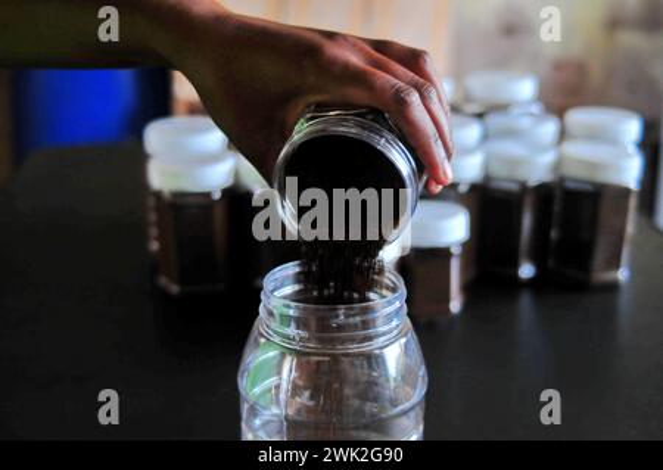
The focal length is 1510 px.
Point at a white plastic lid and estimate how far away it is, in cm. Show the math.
Location: (192, 173)
Endpoints: (148, 176), (234, 170)
Apparent size = √((234 − 148)² + (176 − 170)²) = 86 px
Actual size ≈ 6.8 cm
Depth = focal length × actual size ÷ apparent size = 1510 × 6.8 ÷ 86 = 119.4 cm
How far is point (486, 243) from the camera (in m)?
1.230
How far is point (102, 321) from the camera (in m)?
1.144
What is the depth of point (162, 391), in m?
1.037
